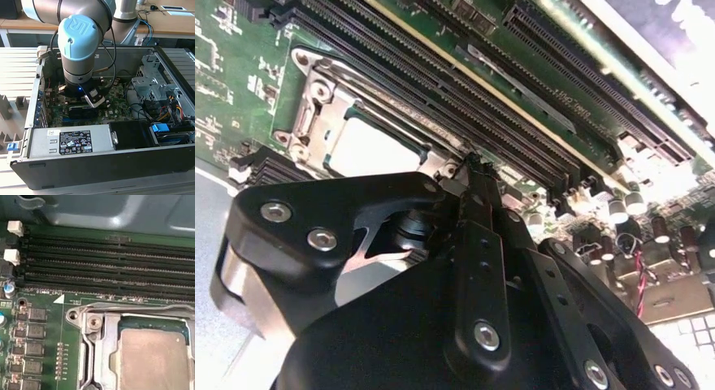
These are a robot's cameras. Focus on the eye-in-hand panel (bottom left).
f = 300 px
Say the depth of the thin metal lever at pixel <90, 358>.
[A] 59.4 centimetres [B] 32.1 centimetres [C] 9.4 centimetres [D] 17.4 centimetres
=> D
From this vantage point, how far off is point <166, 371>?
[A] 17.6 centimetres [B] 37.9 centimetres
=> A
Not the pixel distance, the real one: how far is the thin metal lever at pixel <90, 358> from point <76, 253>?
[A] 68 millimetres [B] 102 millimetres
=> A
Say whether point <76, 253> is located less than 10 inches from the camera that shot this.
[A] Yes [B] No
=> A
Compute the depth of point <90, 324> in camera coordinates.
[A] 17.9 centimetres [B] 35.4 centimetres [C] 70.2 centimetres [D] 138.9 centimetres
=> A
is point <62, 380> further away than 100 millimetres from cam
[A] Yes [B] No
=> A
